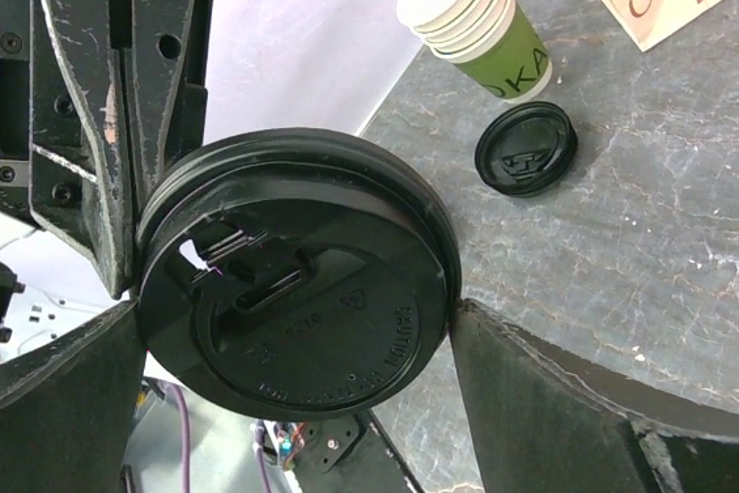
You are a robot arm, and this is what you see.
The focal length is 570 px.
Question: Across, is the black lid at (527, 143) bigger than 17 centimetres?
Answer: nope

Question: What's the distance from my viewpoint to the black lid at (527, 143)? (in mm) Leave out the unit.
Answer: 533

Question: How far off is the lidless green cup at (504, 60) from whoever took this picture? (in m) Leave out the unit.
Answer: 0.53

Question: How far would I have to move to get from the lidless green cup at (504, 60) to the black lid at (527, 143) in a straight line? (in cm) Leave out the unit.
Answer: 8

